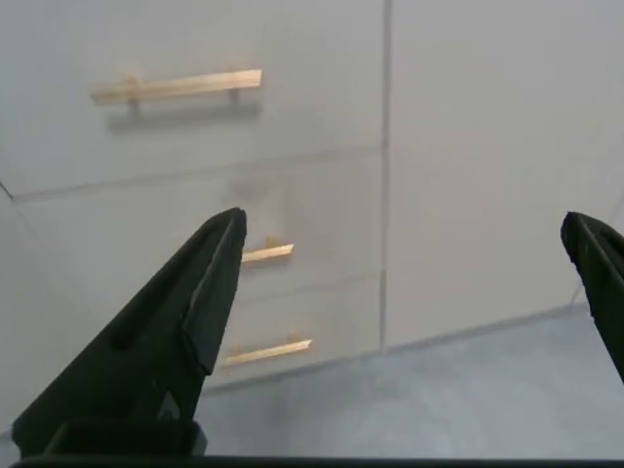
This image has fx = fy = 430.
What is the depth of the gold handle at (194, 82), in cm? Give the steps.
True span: about 16.7 cm
Edges: (91, 93), (260, 75)
Apparent span = sqrt((260 - 91)^2 + (93 - 75)^2) = 170 px
Distance = focal length * true span / apparent span = 430 * 16.7 / 170 = 42.2 cm
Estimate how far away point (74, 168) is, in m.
0.464
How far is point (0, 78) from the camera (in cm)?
39.0
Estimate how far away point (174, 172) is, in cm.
50.1
